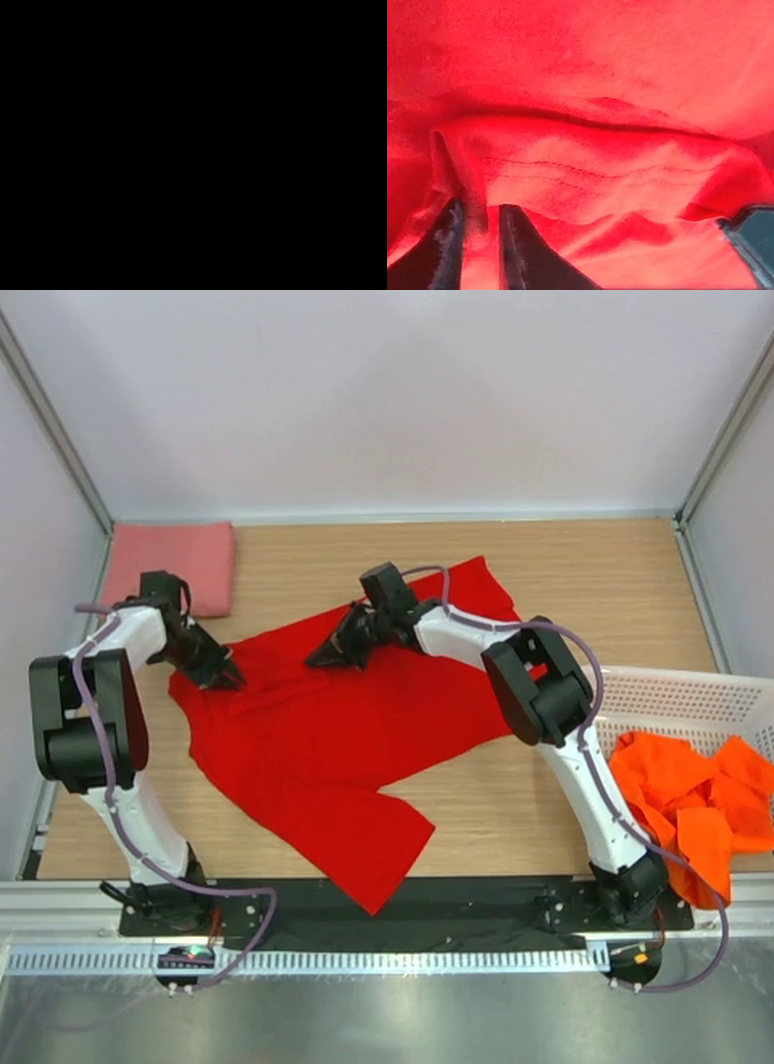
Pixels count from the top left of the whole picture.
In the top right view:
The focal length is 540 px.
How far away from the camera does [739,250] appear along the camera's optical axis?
221mm

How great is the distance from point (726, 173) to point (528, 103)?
10.7cm

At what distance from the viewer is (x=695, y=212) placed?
227mm

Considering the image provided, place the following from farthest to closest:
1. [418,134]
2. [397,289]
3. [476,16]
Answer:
[418,134] > [476,16] > [397,289]

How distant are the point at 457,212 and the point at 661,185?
0.292 ft

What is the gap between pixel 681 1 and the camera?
0.433 feet

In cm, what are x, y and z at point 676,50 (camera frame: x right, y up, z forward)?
(2.5, 2.6, 15.1)

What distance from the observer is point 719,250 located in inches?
13.28

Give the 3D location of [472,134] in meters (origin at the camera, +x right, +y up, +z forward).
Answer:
(-0.029, 0.003, 0.139)

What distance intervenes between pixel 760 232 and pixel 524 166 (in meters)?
0.11

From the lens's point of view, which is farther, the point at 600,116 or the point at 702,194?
the point at 702,194

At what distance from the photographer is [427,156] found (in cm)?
14.4

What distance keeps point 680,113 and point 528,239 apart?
9.3cm

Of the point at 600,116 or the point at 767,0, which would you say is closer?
the point at 767,0

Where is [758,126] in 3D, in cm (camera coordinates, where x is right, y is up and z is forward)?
(7.0, 0.7, 22.8)

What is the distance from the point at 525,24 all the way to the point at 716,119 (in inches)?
4.07

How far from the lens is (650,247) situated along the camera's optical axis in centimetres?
23.5

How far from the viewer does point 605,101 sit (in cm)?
16.3

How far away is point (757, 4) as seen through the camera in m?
0.14

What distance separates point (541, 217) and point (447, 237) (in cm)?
7.2

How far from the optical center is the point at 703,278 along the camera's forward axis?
1.180 feet

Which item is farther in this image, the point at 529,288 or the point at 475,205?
the point at 475,205

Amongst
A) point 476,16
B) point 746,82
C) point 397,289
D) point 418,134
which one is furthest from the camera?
point 746,82
